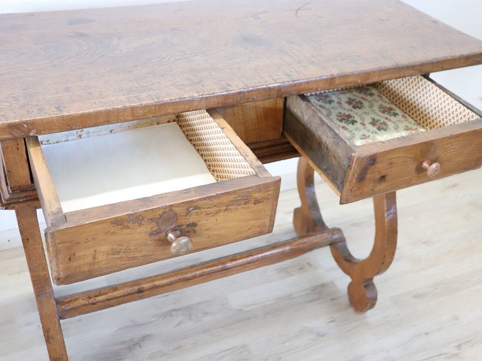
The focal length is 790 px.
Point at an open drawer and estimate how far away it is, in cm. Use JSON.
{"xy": [148, 192], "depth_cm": 157.3}
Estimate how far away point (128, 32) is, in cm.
171.6
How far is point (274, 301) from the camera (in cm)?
210.8
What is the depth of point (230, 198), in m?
1.451
